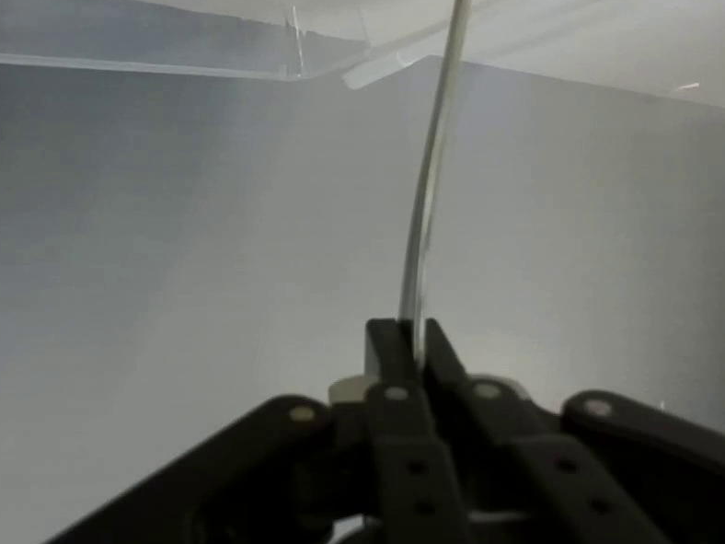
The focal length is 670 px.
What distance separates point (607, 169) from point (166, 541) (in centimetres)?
145.8

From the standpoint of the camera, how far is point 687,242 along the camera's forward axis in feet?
5.985

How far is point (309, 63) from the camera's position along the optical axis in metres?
0.491

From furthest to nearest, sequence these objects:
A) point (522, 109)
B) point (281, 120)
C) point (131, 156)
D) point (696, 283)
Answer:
1. point (696, 283)
2. point (522, 109)
3. point (281, 120)
4. point (131, 156)

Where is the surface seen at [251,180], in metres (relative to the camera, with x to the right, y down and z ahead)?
(-0.104, -0.085, 0.626)

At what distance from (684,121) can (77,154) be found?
70.70 inches

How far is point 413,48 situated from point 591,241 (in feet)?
3.240

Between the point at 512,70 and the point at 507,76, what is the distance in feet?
0.138

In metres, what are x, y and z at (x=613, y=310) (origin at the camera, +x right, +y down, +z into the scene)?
(0.486, 0.076, 1.389)

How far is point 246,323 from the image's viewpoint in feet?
1.989

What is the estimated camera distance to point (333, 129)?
2.399 ft

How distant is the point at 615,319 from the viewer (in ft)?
4.568

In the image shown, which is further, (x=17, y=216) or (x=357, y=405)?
(x=17, y=216)

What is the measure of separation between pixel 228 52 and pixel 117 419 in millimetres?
285

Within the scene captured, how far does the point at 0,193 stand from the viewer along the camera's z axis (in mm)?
441

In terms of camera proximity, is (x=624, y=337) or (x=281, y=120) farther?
(x=624, y=337)

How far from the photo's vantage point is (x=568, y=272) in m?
1.243

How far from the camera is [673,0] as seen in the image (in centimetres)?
90.6

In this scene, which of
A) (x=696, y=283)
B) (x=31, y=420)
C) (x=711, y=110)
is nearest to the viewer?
(x=31, y=420)

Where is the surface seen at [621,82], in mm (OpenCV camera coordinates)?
(535, -396, 1487)

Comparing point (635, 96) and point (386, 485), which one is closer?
point (386, 485)

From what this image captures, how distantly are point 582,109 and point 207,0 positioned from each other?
1.010 metres

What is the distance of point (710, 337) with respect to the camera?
6.239 ft
